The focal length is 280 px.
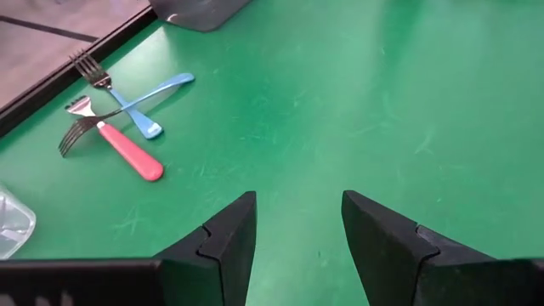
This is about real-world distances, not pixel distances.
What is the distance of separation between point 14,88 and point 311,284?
2556mm

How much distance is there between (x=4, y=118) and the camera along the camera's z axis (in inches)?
12.87

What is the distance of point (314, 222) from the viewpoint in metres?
0.225

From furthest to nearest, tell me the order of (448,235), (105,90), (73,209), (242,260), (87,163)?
(105,90)
(87,163)
(73,209)
(448,235)
(242,260)

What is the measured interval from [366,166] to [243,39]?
26.3 centimetres

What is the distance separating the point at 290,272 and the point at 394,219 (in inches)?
5.69

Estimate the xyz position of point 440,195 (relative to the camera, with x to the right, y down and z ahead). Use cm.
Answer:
(13.8, 3.3, 22.7)

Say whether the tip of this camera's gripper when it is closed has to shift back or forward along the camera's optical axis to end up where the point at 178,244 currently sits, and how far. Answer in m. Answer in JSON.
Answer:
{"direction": "back", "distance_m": 0.045}

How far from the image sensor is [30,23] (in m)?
2.432

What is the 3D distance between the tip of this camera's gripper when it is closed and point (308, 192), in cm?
13.4

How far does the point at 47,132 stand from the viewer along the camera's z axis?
325 mm

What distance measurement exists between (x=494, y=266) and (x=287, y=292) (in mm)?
176

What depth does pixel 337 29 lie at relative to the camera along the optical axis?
0.385 meters

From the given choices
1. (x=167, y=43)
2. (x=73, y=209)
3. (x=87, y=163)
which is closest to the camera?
(x=73, y=209)

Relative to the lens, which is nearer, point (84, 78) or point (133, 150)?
point (133, 150)

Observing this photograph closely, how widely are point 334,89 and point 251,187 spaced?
5.96 inches

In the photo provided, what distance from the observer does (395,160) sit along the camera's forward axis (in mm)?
251

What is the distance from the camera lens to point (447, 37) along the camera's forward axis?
0.348m

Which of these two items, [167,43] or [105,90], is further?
[167,43]

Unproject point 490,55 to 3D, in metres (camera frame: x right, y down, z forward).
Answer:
(0.254, -0.118, 0.320)

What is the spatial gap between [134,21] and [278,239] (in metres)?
0.420

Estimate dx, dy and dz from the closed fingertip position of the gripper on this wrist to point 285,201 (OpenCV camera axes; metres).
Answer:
(-0.001, 0.020, 0.130)

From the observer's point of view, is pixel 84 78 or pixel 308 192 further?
pixel 84 78

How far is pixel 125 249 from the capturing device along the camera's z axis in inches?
9.01

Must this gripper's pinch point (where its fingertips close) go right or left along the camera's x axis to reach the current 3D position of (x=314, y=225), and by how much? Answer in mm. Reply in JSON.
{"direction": "right", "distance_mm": 22}

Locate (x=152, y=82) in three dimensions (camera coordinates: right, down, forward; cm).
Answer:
(-16.0, -9.6, 36.0)

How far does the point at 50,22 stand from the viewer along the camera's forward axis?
2389mm
